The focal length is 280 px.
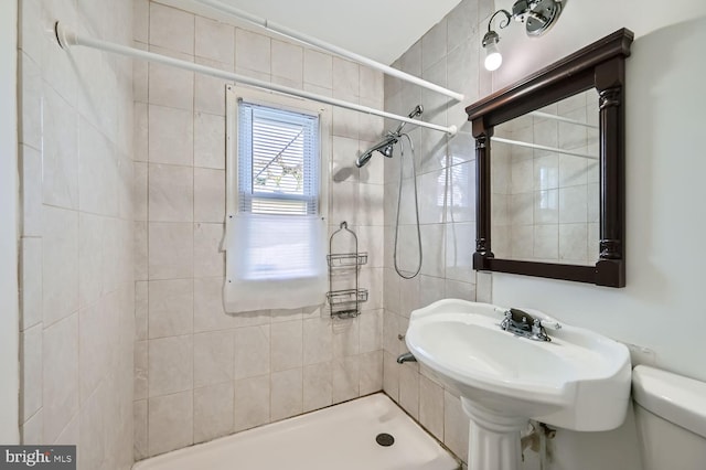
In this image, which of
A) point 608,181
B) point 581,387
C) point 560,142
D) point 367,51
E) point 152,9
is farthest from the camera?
point 367,51

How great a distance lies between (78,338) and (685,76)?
6.17ft

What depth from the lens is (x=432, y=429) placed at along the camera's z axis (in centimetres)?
161

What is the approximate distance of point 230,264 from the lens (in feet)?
5.28

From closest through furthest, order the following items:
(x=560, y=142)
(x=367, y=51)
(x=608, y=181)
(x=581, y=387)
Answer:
(x=581, y=387) < (x=608, y=181) < (x=560, y=142) < (x=367, y=51)

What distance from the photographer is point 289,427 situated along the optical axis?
1.71 m

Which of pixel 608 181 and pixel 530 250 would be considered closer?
pixel 608 181

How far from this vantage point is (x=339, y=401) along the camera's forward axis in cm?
193

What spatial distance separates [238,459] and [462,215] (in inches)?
68.8

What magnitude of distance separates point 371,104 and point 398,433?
7.13 feet

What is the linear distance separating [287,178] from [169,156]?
630 millimetres

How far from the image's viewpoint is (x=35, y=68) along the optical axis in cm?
64

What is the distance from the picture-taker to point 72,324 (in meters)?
0.81

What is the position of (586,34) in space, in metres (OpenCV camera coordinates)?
(0.81, -0.70, 0.97)

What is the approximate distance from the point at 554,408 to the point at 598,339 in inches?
13.9

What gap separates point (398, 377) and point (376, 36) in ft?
7.21

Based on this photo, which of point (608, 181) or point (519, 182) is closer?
point (608, 181)

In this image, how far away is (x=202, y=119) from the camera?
61.6 inches

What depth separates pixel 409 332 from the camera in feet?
3.69

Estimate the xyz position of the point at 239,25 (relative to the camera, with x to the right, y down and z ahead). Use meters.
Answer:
(-0.66, -1.22, 1.63)

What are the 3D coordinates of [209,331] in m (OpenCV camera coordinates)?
(-0.81, 0.54, 1.58)

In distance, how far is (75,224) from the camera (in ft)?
2.73

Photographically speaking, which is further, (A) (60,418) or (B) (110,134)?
(B) (110,134)
